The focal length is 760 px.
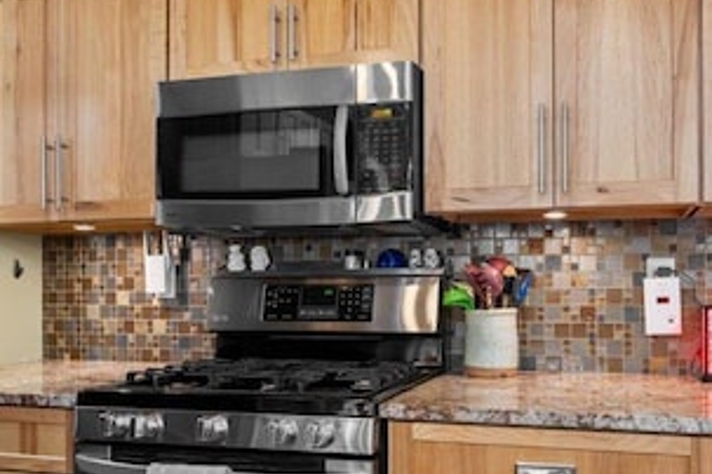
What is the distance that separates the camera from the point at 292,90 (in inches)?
85.1

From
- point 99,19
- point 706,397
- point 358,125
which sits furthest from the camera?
point 99,19

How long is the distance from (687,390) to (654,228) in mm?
535

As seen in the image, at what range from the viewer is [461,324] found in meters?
2.30

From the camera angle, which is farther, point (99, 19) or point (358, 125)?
point (99, 19)

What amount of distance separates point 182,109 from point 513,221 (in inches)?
40.3

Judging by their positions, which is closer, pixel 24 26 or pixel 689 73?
pixel 689 73

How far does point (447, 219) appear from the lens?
221 cm

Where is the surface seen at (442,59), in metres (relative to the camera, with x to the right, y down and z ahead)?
(0.24, -0.48, 2.08)

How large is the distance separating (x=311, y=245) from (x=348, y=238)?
13 cm

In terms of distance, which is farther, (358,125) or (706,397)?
(358,125)

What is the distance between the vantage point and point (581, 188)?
1.92 m

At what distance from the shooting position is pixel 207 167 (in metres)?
2.25

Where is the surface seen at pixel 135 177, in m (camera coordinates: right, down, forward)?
(-0.66, -0.18, 2.44)

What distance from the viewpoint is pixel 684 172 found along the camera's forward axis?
1819 millimetres

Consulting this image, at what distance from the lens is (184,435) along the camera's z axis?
1822 mm

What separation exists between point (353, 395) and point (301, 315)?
692 millimetres

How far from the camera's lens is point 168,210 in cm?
229

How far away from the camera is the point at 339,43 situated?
221 centimetres

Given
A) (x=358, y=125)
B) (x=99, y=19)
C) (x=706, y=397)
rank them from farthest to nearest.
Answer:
1. (x=99, y=19)
2. (x=358, y=125)
3. (x=706, y=397)

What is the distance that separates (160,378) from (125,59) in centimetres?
102

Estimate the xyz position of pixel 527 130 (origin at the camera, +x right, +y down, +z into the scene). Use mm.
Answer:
(460, -282, 1985)

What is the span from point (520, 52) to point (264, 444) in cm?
119
